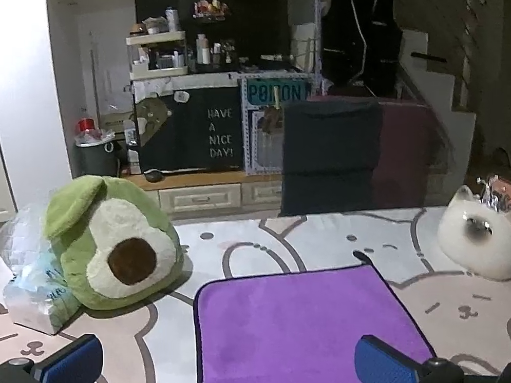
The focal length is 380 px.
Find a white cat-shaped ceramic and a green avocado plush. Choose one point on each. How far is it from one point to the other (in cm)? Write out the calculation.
White cat-shaped ceramic: pixel (481, 238), depth ~ 52.9 cm
Green avocado plush: pixel (116, 248), depth ~ 50.1 cm
Offset in the image plane ~ 56.5 cm
Depth offset = 52.9 - 50.1 = 2.8 cm
Distance = sqrt(offset in the image plane**2 + depth offset**2) = sqrt(56.5**2 + 2.8**2) = 56.6 cm
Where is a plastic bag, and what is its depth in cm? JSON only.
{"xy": [39, 301], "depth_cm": 46.3}
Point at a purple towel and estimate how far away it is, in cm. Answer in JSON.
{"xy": [276, 339], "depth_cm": 46.7}
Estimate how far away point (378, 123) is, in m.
1.279
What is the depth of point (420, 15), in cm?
176.1
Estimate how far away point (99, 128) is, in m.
2.326
